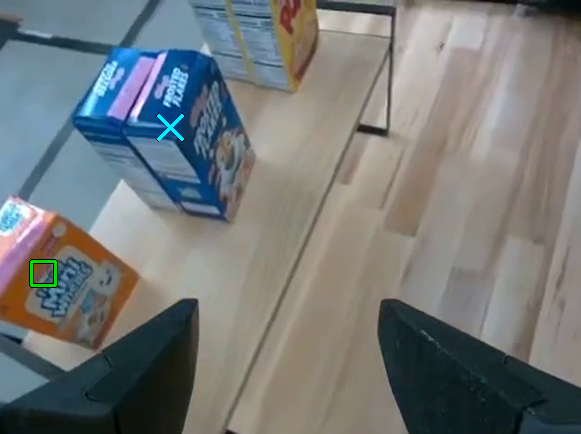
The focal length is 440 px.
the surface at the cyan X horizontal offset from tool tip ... 0.063m to the left
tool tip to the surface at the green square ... 0.218m
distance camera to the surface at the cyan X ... 0.270m
